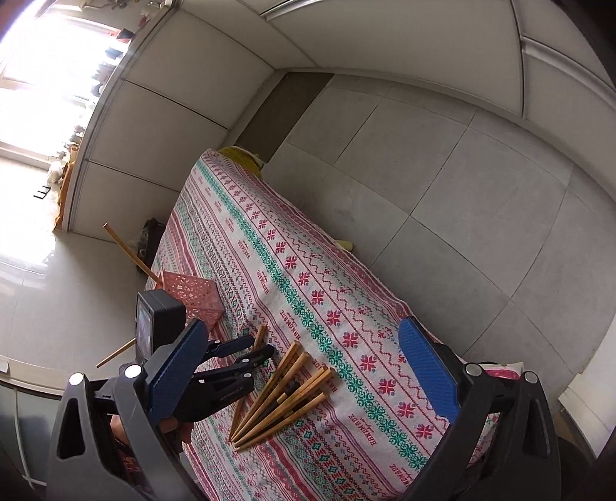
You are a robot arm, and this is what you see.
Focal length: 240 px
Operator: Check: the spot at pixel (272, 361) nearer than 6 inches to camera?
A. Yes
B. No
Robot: B. No
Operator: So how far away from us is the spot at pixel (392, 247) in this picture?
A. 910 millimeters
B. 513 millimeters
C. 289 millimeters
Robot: B. 513 millimeters
